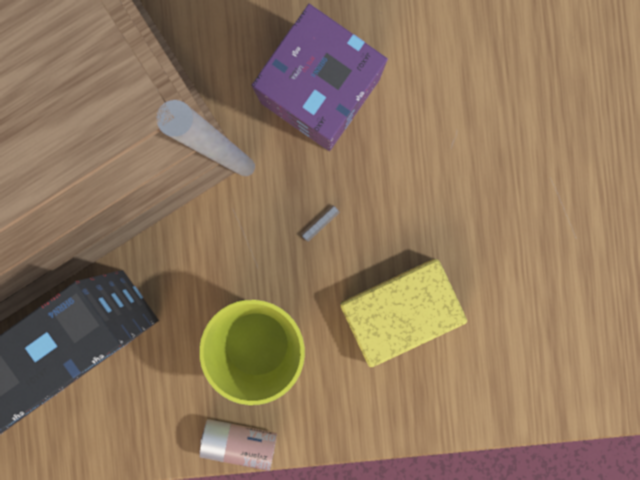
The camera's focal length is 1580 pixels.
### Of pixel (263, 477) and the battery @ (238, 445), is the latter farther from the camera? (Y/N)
N

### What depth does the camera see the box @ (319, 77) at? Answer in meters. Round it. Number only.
1.2

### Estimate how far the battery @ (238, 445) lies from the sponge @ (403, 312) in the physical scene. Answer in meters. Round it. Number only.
0.2

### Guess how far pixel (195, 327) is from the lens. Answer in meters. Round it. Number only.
1.4

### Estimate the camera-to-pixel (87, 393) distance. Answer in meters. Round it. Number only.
1.4

